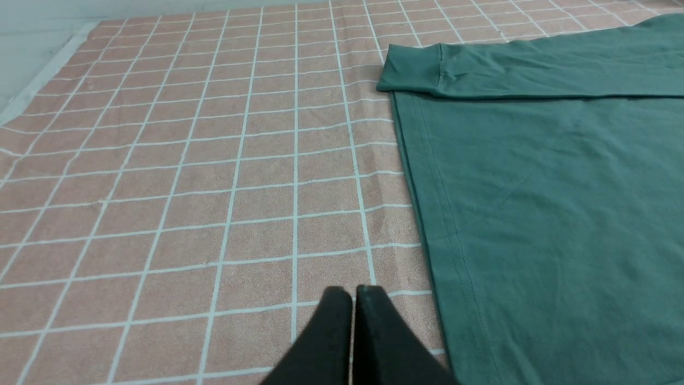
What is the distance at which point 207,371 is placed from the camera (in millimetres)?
256

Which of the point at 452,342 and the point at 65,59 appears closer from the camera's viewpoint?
the point at 452,342

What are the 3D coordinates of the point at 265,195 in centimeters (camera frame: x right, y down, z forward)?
(-5.7, 0.2, 36.9)

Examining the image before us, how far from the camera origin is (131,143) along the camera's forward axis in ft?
1.443

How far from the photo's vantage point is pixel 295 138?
428 millimetres

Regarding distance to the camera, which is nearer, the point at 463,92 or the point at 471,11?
the point at 463,92

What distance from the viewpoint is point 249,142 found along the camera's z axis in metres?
0.429

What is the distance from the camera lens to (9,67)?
61.6 cm

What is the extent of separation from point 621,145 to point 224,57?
423 mm

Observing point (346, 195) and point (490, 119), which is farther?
point (490, 119)

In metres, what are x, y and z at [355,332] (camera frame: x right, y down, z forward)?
(0.003, 0.030, 0.105)

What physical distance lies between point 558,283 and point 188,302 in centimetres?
21.6

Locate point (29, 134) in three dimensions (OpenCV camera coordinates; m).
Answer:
(-0.292, -0.055, 0.465)

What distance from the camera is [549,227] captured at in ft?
1.044

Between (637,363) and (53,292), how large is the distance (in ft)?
1.087

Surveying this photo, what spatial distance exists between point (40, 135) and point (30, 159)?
42 millimetres

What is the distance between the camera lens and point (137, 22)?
0.697 meters

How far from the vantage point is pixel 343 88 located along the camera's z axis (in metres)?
0.498

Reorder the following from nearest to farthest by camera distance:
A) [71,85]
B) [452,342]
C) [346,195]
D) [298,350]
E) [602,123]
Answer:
[298,350]
[452,342]
[346,195]
[602,123]
[71,85]

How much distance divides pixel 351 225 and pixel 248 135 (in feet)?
0.507

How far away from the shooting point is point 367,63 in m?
0.542

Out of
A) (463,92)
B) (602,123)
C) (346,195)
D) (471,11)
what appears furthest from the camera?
(471,11)

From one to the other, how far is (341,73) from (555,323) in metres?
0.346
